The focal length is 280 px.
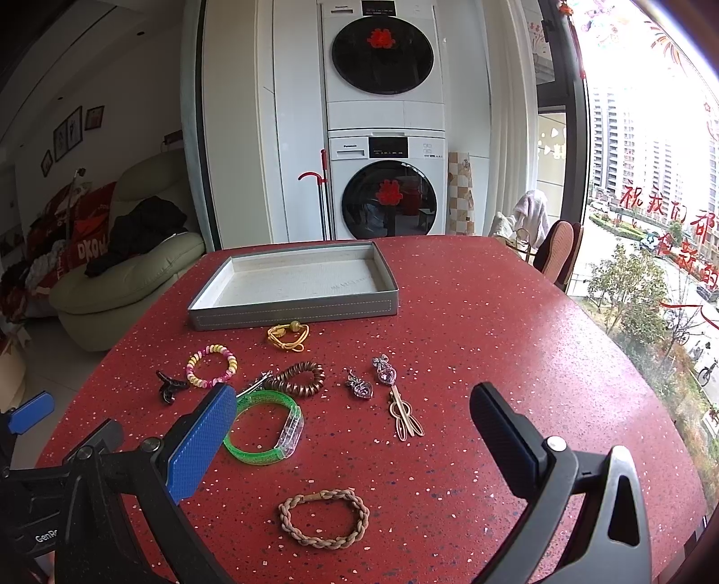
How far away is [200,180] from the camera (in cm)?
102.8

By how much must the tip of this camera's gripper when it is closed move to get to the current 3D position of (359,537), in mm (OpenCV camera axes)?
(4, 114, 5)

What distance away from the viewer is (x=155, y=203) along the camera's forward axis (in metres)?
1.174

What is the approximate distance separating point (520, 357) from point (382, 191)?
123.4 cm

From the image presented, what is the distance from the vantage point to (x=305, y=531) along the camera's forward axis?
0.140 metres

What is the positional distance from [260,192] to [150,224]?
26.17 inches

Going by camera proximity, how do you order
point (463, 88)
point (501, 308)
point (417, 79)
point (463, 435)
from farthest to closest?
1. point (463, 88)
2. point (417, 79)
3. point (501, 308)
4. point (463, 435)

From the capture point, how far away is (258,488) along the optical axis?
169 millimetres

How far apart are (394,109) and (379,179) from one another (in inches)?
15.09

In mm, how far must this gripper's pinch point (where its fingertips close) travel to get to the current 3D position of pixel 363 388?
132

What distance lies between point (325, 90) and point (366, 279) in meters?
1.198

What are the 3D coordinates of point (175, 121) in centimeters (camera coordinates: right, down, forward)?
(-136.4, -143.7, 143.6)

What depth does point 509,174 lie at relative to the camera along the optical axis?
3.354 ft

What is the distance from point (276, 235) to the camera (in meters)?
1.254

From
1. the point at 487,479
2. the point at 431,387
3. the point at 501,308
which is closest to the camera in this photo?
the point at 487,479

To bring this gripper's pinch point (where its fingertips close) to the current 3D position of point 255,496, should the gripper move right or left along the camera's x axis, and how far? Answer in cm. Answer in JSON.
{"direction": "left", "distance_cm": 7.4}

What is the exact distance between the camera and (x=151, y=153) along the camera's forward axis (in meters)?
1.539

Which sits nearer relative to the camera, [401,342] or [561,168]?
[401,342]

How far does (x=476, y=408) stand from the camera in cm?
9.4

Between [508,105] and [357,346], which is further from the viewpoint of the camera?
[508,105]

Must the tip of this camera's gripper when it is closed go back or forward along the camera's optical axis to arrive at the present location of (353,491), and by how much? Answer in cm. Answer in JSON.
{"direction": "forward", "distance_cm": 4.0}

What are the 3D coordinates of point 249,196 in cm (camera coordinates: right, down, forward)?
(-44.4, -47.9, 107.3)

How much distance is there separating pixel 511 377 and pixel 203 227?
1.339 metres

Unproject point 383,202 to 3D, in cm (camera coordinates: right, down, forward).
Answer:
(16.4, -53.9, 135.2)

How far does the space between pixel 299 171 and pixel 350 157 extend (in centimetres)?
28.2

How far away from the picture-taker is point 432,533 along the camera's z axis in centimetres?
13.3

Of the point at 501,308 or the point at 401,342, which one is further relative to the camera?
the point at 501,308
